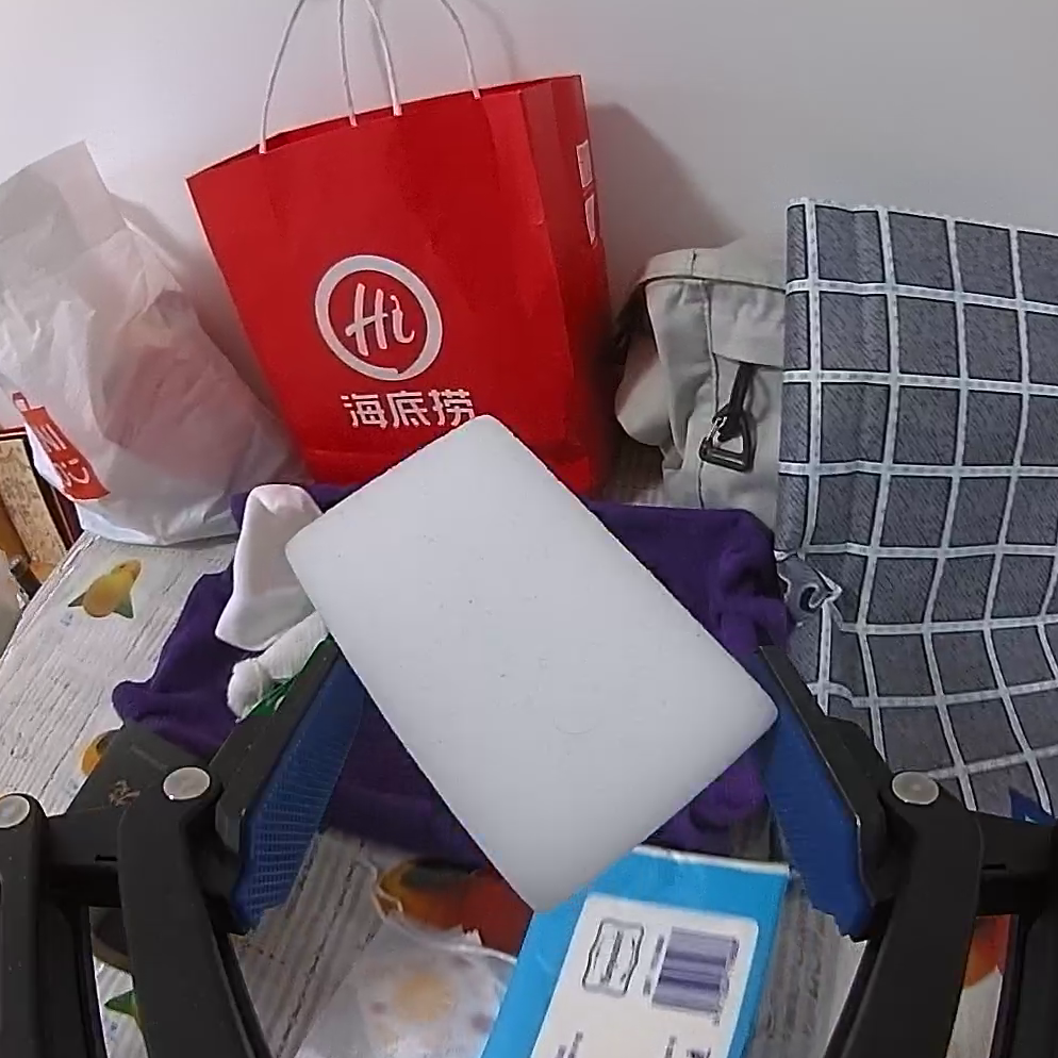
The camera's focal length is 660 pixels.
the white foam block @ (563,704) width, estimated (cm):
4.8
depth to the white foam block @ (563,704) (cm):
9.4
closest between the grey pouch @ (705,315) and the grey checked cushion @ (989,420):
grey checked cushion
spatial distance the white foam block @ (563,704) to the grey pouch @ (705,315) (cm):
30.1
